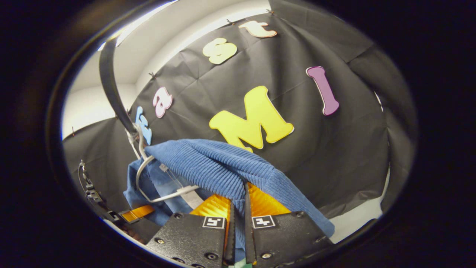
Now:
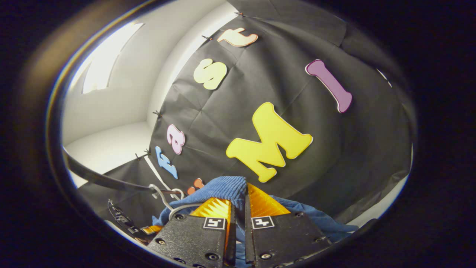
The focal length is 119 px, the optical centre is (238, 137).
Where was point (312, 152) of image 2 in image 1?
[289, 142]
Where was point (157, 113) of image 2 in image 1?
[152, 74]
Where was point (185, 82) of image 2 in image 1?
[192, 52]
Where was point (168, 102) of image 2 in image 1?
[168, 67]
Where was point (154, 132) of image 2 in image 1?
[142, 93]
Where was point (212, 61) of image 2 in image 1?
[226, 41]
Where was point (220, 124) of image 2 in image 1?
[212, 94]
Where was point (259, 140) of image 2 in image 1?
[245, 118]
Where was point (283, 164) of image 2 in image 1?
[261, 147]
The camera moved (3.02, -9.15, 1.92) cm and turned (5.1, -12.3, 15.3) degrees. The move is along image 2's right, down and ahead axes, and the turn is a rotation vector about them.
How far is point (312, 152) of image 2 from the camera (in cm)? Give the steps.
In image 1: (289, 142)
Lens distortion: too large to triangulate
Depth: about 45.7 cm
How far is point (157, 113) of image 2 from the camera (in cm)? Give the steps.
In image 1: (152, 74)
Lens distortion: too large to triangulate
Depth: about 82.9 cm
